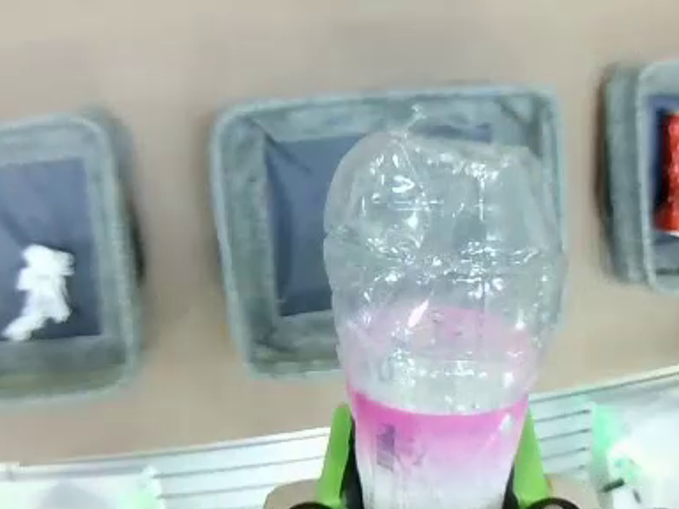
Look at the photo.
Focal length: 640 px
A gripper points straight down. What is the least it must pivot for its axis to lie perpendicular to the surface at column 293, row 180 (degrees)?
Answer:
~2°
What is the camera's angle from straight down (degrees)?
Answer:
~13°
